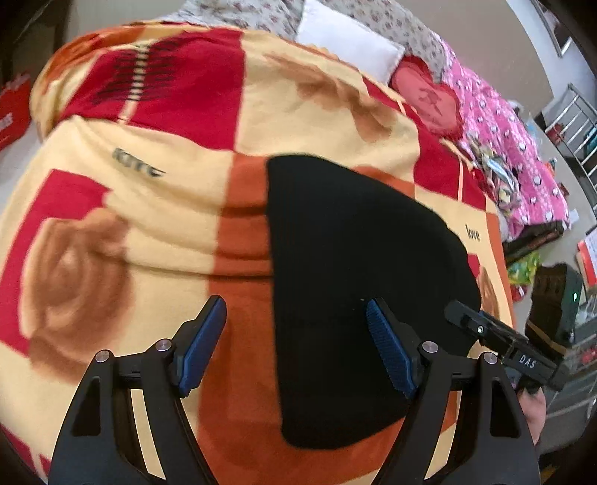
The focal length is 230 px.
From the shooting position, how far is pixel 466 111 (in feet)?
2.599

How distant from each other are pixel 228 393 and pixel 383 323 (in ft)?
0.317

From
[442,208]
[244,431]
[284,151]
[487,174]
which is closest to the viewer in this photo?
[244,431]

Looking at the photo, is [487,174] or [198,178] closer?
[198,178]

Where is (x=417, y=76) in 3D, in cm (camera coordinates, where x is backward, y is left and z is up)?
(-64.8, -49.6, 68.2)

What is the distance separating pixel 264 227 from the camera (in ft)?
0.554

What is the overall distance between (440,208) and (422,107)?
647 mm

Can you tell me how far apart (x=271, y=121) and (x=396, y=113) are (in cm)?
18.4

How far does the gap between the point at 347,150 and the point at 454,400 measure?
31.8 centimetres

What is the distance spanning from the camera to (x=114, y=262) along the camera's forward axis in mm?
113

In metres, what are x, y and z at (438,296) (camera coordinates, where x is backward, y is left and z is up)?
(-0.139, -0.103, -0.038)

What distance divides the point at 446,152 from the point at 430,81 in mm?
737

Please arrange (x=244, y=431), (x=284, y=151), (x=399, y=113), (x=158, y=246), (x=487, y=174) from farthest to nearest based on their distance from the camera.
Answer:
1. (x=487, y=174)
2. (x=399, y=113)
3. (x=284, y=151)
4. (x=158, y=246)
5. (x=244, y=431)

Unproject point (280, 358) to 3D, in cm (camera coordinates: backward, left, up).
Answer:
(-10.8, 0.8, -5.9)

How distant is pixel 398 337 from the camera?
81 mm

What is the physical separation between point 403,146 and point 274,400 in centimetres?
32.1

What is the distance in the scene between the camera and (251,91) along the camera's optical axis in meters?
0.205

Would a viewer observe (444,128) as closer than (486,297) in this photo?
No

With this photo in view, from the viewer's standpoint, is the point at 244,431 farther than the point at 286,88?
No

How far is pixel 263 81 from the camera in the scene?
0.206m

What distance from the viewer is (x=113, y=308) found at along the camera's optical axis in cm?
10.4

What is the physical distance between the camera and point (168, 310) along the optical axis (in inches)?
4.70

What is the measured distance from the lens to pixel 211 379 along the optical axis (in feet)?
0.367
